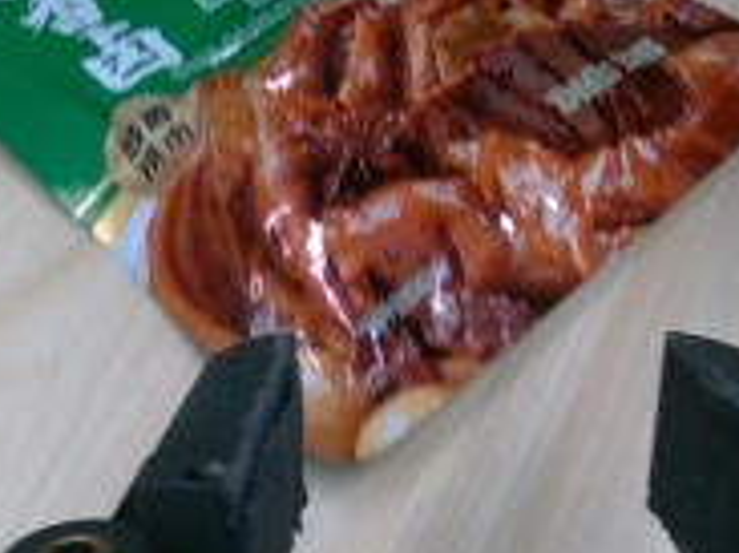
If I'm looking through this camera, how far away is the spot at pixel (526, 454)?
Its depth is about 0.167 meters.
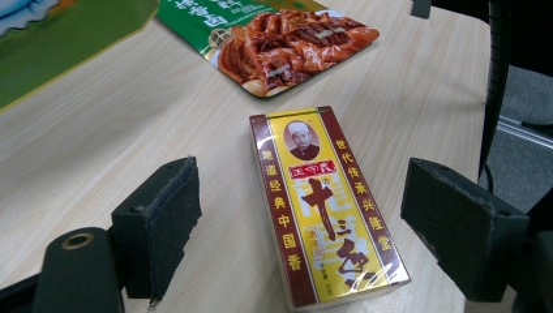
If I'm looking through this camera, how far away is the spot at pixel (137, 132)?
Its depth is about 0.208 meters.
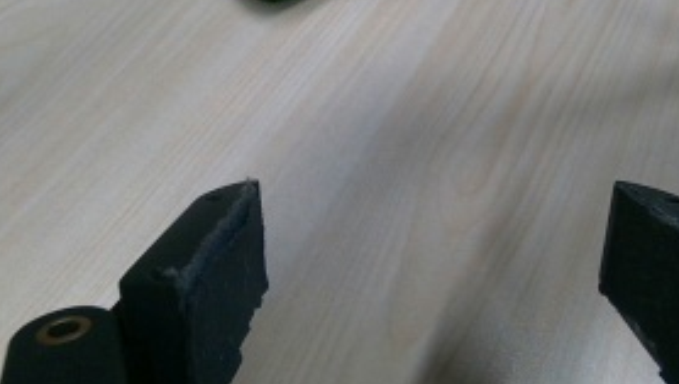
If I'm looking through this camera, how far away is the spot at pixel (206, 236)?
Its depth is about 0.080 meters.
